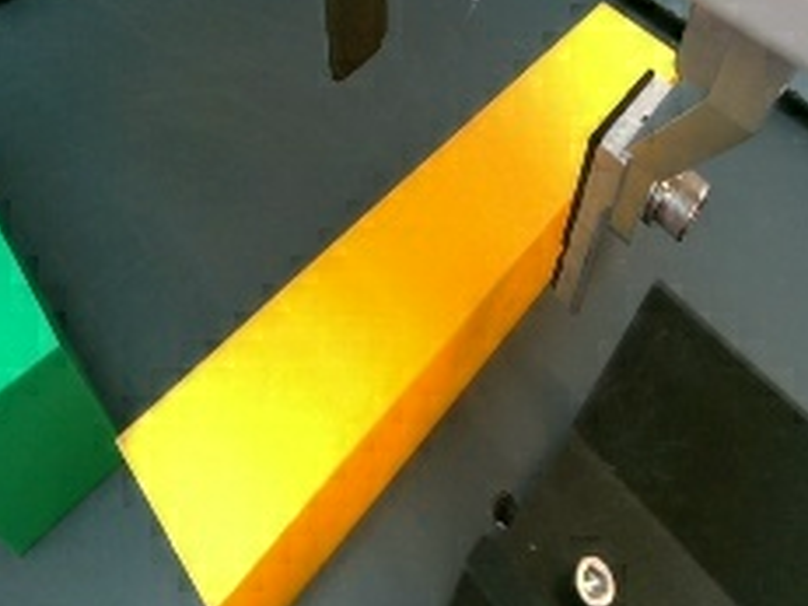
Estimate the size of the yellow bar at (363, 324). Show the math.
Physical size ≈ 19.6 cm
Edge pixels: (179, 553), (615, 14)
Size in pixels = √((615 − 179)² + (553 − 14)²) = 693 px
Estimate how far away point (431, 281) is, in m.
0.144
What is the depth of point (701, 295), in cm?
19.6
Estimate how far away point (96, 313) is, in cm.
17.4
